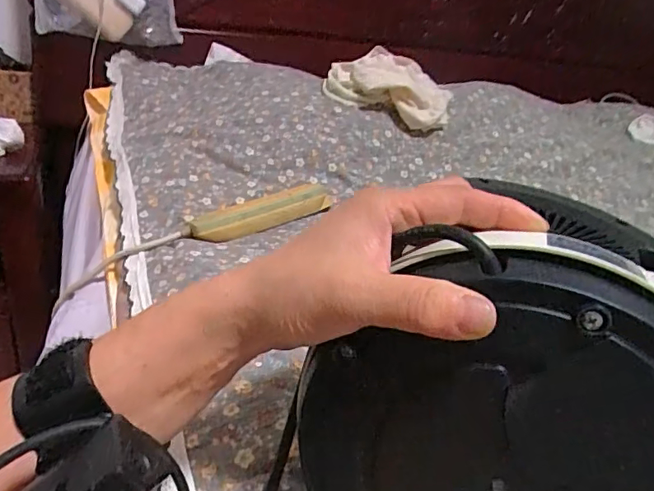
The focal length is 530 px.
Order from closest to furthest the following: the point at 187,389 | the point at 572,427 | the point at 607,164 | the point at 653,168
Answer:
1. the point at 572,427
2. the point at 187,389
3. the point at 607,164
4. the point at 653,168

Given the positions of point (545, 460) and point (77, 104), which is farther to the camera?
point (77, 104)

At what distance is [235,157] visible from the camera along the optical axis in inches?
29.41

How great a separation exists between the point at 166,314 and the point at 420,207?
5.07 inches

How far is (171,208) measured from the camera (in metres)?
0.646

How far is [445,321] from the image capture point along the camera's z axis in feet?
0.671

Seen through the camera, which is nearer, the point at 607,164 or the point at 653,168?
the point at 607,164

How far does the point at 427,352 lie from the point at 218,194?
51.9 cm

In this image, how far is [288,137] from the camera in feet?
2.548

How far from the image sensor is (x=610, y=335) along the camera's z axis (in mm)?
198

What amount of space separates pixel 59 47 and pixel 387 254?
982 millimetres

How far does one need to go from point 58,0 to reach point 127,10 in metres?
0.115

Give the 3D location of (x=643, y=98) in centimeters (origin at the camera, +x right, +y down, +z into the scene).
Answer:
(83.8, -38.9, 139.3)

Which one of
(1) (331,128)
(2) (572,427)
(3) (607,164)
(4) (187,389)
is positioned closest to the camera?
(2) (572,427)

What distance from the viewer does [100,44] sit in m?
0.986

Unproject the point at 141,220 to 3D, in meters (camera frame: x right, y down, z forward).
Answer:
(-0.222, -0.030, 0.628)

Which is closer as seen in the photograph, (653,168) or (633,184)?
(633,184)

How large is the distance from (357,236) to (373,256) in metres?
0.012

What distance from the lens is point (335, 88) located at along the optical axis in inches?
33.04

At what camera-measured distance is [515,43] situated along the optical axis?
1258 millimetres

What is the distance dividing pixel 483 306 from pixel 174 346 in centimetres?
13.9

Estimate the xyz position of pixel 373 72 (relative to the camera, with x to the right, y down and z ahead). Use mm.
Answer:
(73, -271, 824)

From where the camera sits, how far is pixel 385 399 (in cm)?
24.3
